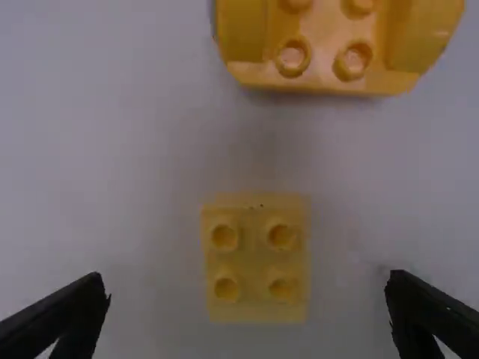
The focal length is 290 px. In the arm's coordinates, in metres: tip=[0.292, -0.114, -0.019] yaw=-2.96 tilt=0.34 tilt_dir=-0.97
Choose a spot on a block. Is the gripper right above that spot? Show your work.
Block: pixel (254, 258)
Where the gripper would land: (247, 288)
Error right in the image ≈ 0.002 m
Error up in the image ≈ 0.011 m
Image right, in the arm's axes = (cos(yaw), sin(yaw)) = (cos(-2.96), sin(-2.96)) = (-0.984, -0.181)
Image up, in the arm's axes = (-sin(yaw), cos(yaw)) = (0.181, -0.984)
Move = error right · image right + error up · image up = 0.002 · (-0.984, -0.181) + 0.011 · (0.181, -0.984) = (0.000, -0.011) m
New position = tip + move = (0.292, -0.114) + (0.000, -0.011) = (0.292, -0.125) m
Distance to move = √(0.000² + (-0.011)²) = 0.011 m
Lined up (within 0.02 m)? 0.011 < 0.02, so yes
